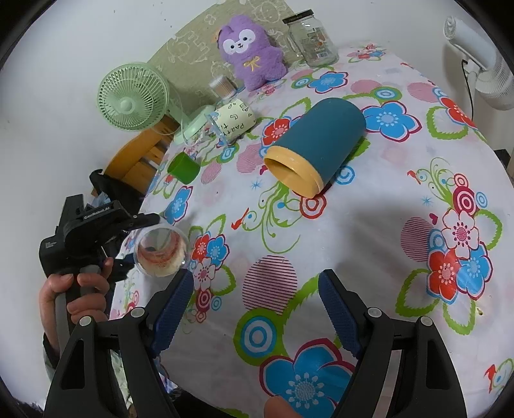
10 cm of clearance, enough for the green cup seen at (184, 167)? Yes
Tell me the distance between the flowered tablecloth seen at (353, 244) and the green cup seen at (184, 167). Around 31.6 cm
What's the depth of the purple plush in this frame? Around 34.7 cm
